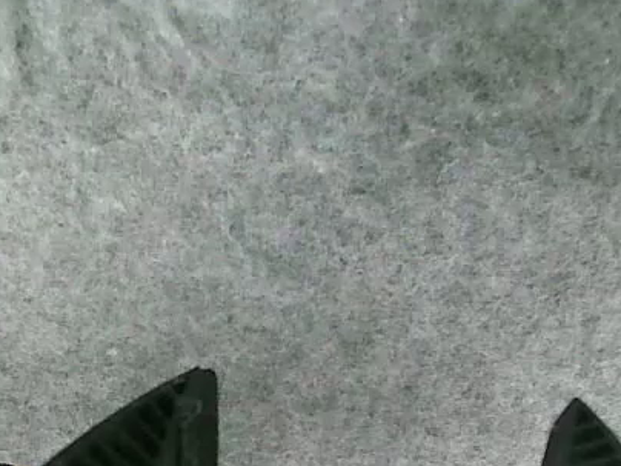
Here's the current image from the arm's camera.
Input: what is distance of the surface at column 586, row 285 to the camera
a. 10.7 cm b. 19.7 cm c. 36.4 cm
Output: b
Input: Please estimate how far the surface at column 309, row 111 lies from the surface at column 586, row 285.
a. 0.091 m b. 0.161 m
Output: a
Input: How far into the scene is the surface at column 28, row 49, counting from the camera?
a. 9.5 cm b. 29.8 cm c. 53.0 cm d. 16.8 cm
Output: d
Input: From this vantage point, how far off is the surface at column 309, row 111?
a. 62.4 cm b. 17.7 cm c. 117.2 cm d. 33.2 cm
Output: b
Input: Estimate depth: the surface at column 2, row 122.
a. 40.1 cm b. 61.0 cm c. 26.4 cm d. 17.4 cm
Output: d
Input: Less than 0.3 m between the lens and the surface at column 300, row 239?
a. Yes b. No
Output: a
